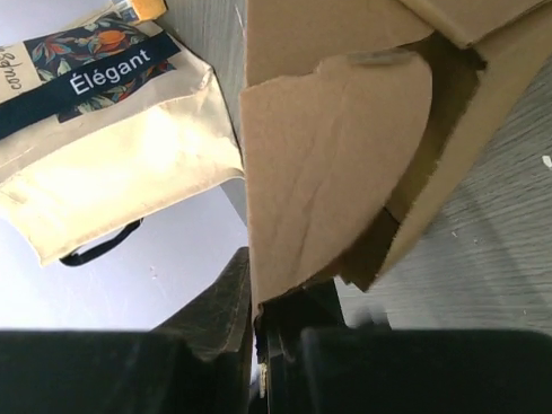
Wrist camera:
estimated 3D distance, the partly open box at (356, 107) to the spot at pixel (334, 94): 0.5cm
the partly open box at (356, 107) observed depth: 9.1cm
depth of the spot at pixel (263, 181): 9.2cm
